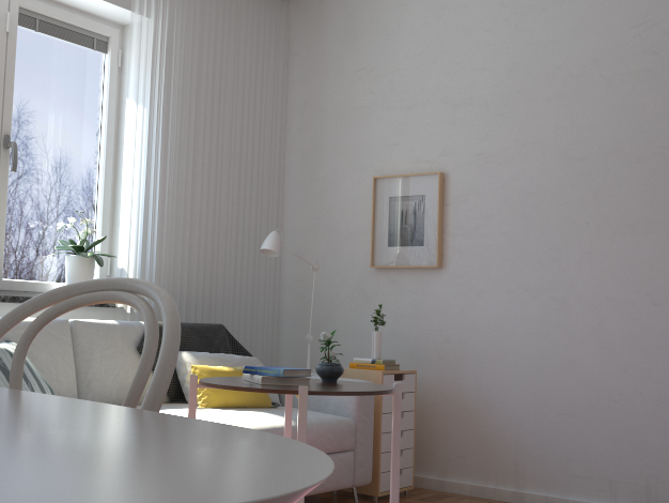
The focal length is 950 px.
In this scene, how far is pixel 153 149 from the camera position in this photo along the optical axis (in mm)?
4859

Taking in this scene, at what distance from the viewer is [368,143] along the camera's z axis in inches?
220

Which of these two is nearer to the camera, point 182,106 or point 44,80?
point 44,80

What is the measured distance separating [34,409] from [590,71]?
173 inches

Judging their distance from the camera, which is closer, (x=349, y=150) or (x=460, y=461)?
(x=460, y=461)

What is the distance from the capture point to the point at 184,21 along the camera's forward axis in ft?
16.6

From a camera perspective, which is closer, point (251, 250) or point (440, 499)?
point (440, 499)

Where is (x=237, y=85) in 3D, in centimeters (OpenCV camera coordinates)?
(-56, -96, 542)

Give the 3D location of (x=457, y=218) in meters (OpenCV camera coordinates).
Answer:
(0.67, -0.18, 5.23)

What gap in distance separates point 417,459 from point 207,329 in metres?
1.39

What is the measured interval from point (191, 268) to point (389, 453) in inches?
56.5

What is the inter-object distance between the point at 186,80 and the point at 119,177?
639 mm

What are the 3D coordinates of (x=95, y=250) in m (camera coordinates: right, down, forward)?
(-1.27, 0.00, 4.96)

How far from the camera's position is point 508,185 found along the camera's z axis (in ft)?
16.7

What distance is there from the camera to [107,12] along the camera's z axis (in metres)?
4.88

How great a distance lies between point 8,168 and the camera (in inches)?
176

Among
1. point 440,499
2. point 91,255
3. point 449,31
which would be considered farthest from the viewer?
point 449,31

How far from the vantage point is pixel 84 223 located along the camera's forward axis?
184 inches

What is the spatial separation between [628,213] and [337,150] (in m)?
1.78

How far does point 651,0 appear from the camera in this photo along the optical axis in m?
4.74

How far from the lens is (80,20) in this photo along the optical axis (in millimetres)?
4853

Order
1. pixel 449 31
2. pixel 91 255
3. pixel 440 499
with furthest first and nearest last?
pixel 449 31
pixel 440 499
pixel 91 255

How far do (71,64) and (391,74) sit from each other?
1840 mm
